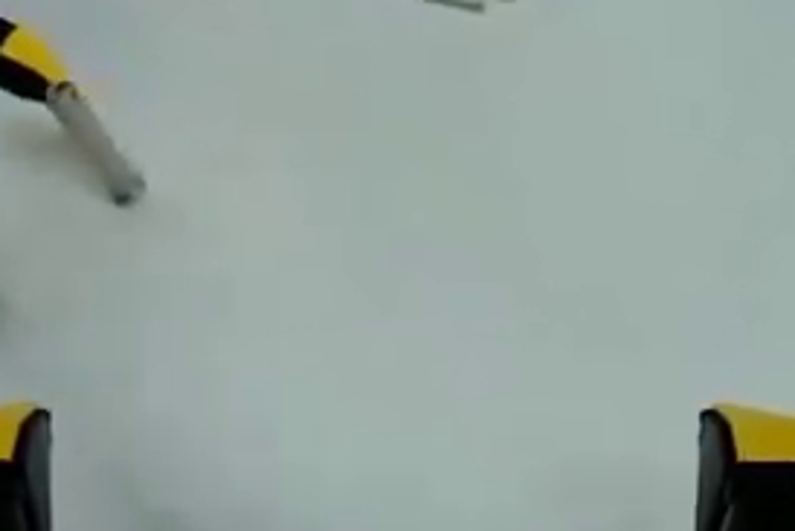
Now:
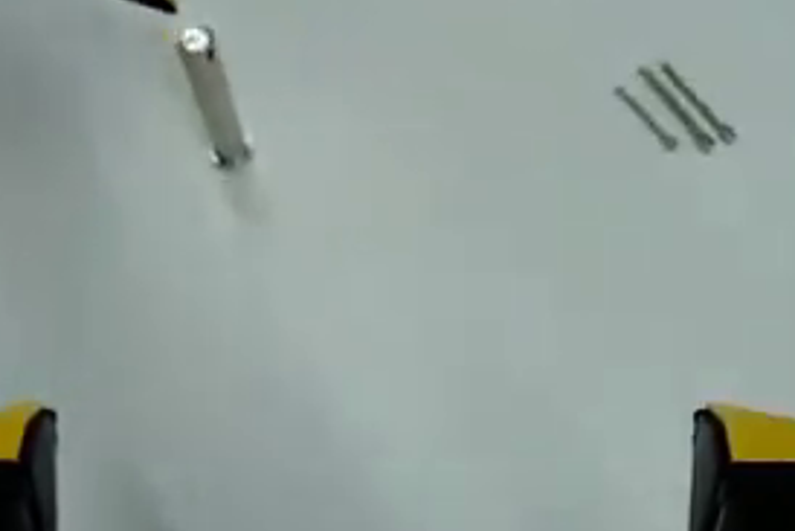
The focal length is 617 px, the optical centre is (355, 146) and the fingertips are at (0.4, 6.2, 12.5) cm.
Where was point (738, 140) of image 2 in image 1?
out of view
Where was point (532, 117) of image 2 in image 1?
[356, 44]
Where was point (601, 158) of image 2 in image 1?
[422, 46]
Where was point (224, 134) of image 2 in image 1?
[114, 173]
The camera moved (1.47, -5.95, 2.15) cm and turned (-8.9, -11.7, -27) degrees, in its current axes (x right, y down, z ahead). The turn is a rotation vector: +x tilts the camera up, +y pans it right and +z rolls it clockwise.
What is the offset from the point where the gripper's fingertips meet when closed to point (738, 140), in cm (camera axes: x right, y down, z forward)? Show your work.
Match in image 1: out of view, so can't triangulate
Depth ≈ 23.8 cm
Right of the camera ≈ 17.1 cm
Down from the camera ≈ -0.3 cm
Offset = (right, down, depth) − fingertips = (17.1, -0.3, 23.8) − (0.4, 6.2, 12.5) = (16.7, -6.5, 11.3) cm
Between the fingers? no
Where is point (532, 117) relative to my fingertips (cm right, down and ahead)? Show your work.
Match in image 1: (356, 44)
Lens distortion: small
Corrected for the turn = (356, 44) rotated by (8.9, 11.7, 27) degrees = (555, -16)
Disparity in y = -16 − 117 = -133 px
Pixels from centre = -16 − 146 = -162 px
Depth = (focal length × move down − pixels from centre × move ahead) / disparity = (617 × (-5.95) − (-162) × 2.15) / (-133) = (-3671.15 − (-348.3)) / (-133) = -3322.85 / (-133) = 25.0 cm
Right of the camera ≈ 7.4 cm
Down from the camera ≈ -1.2 cm
Offset = (right, down, depth) − fingertips = (7.4, -1.2, 25.0) − (0.4, 6.2, 12.5) = (7.0, -7.4, 12.5) cm
Between the fingers? no
